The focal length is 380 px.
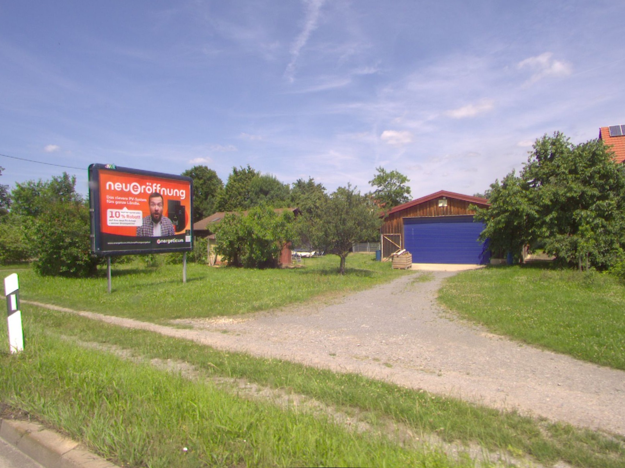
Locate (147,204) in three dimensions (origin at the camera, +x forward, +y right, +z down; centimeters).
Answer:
(1389, -585, -100)

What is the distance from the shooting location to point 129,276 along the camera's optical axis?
59.3 feet

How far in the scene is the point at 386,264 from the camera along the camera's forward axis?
87.0 feet

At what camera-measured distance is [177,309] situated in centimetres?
1022

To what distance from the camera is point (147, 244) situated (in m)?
13.9

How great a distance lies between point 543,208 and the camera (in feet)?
63.0

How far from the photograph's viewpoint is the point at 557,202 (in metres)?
21.3

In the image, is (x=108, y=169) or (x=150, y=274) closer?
(x=108, y=169)

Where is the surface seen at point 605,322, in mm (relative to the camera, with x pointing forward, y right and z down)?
(7277, 5754, 1682)

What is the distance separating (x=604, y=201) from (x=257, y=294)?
17649 mm

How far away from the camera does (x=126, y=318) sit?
9.47 meters

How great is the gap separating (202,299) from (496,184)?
53.3ft

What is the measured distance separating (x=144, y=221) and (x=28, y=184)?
5561cm

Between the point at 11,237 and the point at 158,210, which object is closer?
the point at 158,210

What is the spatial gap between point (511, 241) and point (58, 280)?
2186 cm

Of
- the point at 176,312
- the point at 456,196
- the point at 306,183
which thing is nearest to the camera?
the point at 176,312

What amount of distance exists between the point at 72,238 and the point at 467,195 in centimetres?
2252

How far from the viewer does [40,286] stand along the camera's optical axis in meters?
14.7

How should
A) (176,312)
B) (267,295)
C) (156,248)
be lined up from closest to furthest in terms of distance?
1. (176,312)
2. (267,295)
3. (156,248)

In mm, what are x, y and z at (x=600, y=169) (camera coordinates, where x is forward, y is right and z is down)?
(17280, 13334, -2868)

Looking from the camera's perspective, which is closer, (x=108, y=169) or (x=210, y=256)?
(x=108, y=169)

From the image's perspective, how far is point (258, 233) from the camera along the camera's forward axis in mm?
19699

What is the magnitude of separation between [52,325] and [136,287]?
4.66 metres
